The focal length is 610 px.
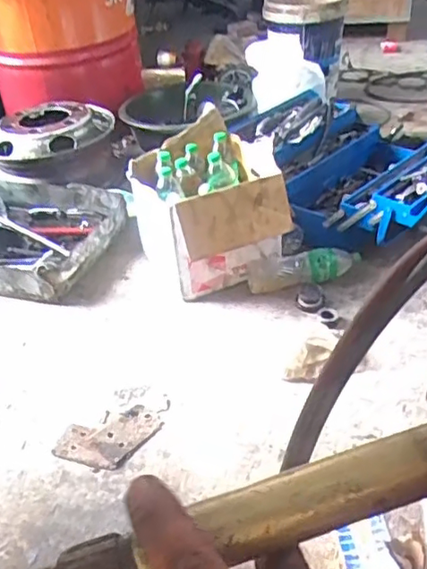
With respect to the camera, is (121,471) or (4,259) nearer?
(121,471)

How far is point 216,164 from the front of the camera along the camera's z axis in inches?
53.13

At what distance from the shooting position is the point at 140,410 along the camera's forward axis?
1125 mm

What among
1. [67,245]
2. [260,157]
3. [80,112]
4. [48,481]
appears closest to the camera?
[48,481]

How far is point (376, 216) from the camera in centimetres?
134.1

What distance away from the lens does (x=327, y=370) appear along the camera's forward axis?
523 millimetres

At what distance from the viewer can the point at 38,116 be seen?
1803mm

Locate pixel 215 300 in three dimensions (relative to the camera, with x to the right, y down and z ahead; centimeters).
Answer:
(0.4, 3.7, 137.0)

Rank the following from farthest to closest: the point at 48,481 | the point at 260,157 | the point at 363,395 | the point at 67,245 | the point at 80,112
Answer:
1. the point at 80,112
2. the point at 67,245
3. the point at 260,157
4. the point at 363,395
5. the point at 48,481

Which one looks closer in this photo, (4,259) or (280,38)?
(4,259)

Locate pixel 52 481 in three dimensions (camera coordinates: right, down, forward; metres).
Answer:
(-0.278, 0.341, 1.020)

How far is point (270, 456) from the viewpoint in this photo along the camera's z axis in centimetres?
103.5

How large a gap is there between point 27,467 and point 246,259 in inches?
24.95

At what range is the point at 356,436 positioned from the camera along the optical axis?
106.2 centimetres

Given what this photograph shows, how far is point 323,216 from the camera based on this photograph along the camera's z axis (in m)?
1.403

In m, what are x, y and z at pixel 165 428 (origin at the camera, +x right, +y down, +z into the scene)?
(-0.089, 0.266, 1.094)

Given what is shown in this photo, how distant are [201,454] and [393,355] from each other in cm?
43.1

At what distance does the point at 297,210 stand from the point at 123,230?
1.470 feet

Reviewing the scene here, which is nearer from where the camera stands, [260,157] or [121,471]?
[121,471]

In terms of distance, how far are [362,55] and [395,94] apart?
307mm

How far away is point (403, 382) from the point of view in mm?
1142

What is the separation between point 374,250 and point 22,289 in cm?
83.3

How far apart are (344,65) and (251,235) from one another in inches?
46.08
